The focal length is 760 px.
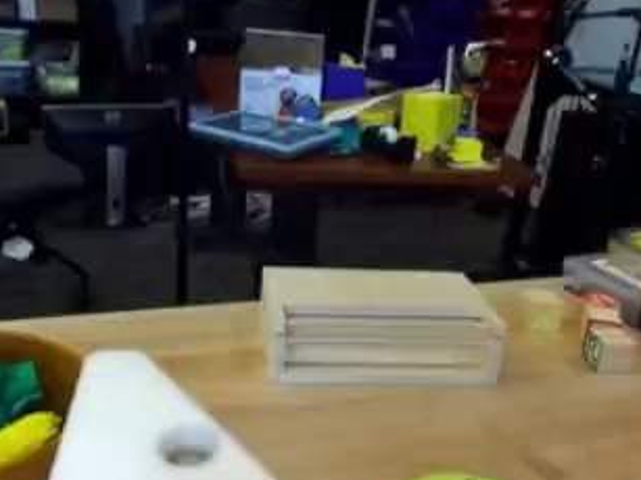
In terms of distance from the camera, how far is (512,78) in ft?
14.39

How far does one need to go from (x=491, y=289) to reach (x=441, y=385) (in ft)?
0.73

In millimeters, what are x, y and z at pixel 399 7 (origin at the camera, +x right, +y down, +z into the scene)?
(423, -1249, 4143)

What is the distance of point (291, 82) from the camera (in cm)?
197.6

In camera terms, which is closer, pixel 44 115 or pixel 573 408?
pixel 573 408

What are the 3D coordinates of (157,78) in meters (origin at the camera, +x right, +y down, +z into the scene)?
(-0.809, -0.801, 3.762)

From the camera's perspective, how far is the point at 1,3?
3.66 m

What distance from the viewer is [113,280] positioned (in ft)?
9.34

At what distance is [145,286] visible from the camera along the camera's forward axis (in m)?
2.81

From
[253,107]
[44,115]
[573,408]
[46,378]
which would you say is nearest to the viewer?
[46,378]

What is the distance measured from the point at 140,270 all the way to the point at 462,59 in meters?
1.55

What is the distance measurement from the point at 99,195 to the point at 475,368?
115.52 inches

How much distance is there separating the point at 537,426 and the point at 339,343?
0.534 ft

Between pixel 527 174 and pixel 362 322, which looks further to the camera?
pixel 527 174

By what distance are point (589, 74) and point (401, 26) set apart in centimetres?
173.0

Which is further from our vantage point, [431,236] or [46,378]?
[431,236]

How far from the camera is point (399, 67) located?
13.966 ft

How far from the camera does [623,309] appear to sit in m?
0.75

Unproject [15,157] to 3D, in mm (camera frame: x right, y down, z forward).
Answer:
(-1041, -281, 2565)

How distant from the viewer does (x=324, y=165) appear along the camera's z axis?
5.329 ft

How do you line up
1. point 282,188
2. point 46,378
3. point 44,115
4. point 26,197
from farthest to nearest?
point 44,115 > point 26,197 > point 282,188 > point 46,378

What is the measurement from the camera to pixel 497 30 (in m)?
4.30

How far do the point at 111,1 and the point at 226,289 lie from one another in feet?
5.48
